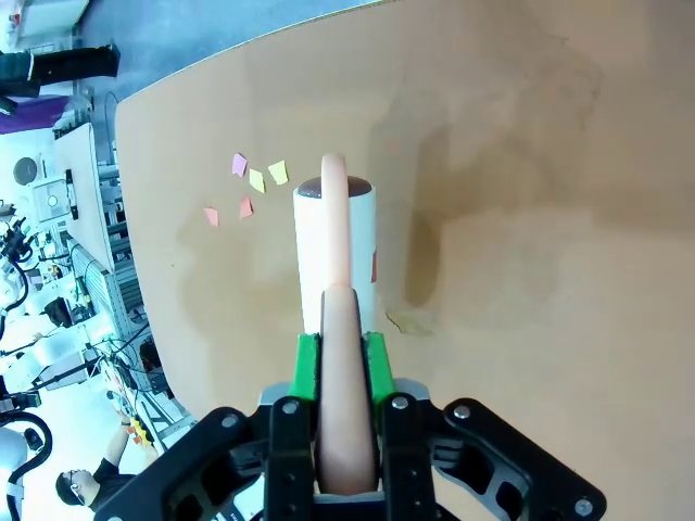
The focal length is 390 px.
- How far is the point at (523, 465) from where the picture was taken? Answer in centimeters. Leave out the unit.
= 9
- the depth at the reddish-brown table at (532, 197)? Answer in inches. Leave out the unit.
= 7
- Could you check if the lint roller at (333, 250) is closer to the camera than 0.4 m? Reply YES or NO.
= YES.
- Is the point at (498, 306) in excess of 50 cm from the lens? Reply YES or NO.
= NO.
